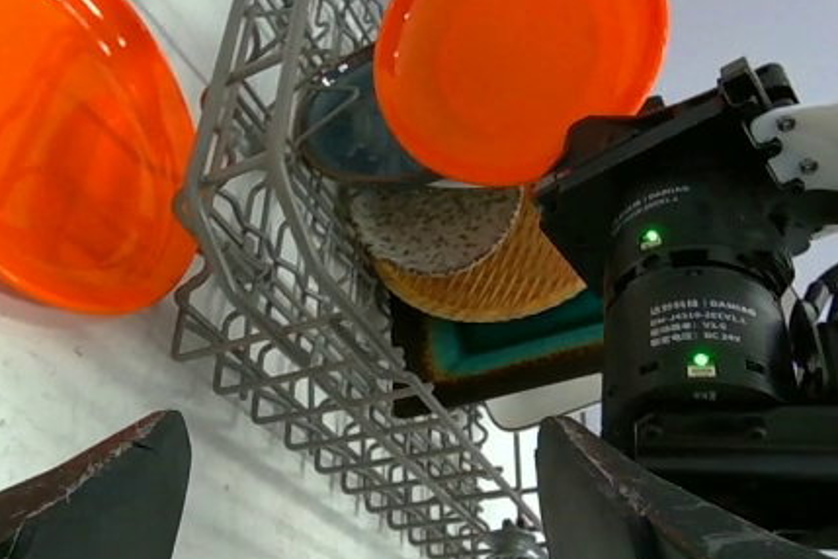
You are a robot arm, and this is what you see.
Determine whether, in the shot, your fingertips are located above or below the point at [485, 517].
The fingertips appear above the point at [485, 517] in the shot.
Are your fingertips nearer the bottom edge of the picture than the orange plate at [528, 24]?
Yes.
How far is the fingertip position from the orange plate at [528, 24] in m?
It measures 0.315 m.
